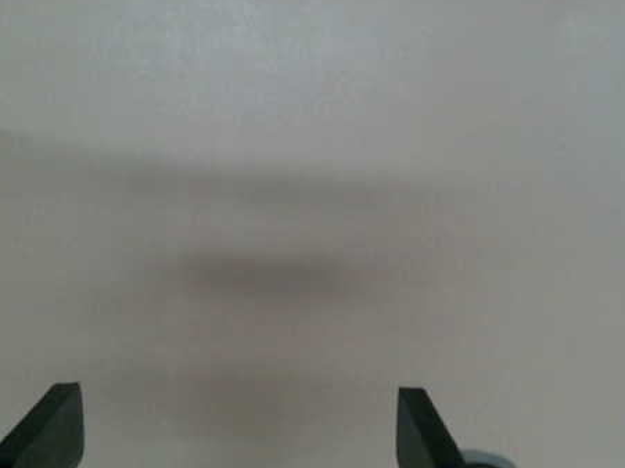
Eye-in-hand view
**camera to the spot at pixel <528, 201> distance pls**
The camera is 0.552m from the spot at pixel <528, 201>.

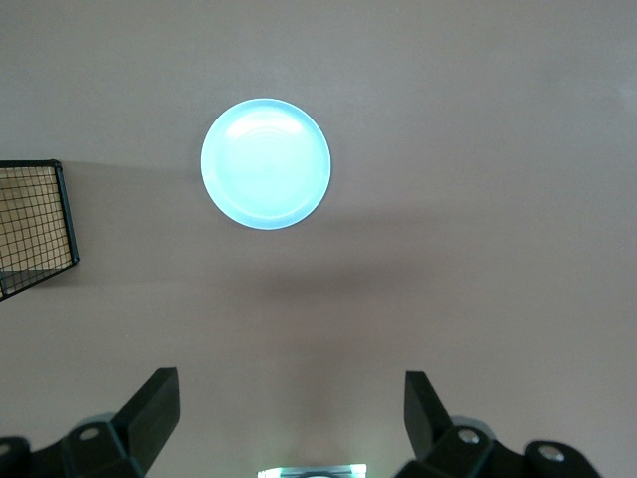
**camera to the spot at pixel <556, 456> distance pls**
The camera is 0.093m from the spot at pixel <556, 456>.

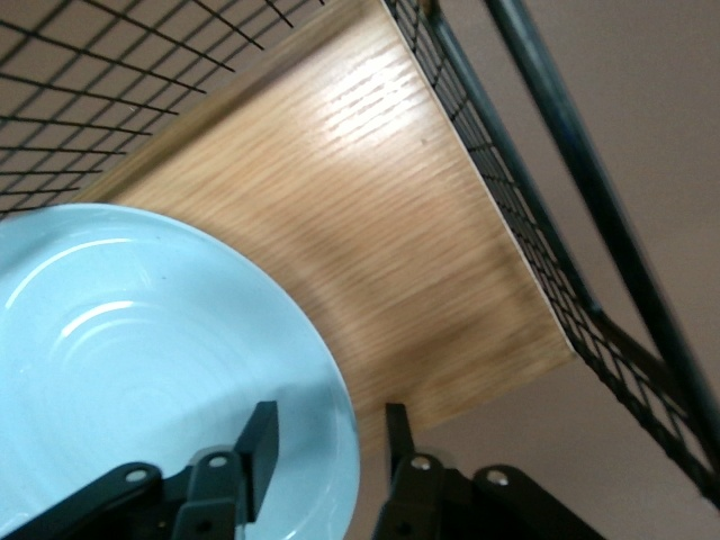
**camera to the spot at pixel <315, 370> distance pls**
The camera is 0.162m from the spot at pixel <315, 370>.

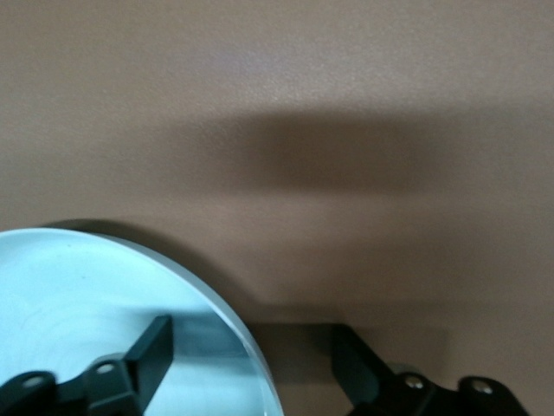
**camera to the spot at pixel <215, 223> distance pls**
The camera is 0.136m from the spot at pixel <215, 223>.

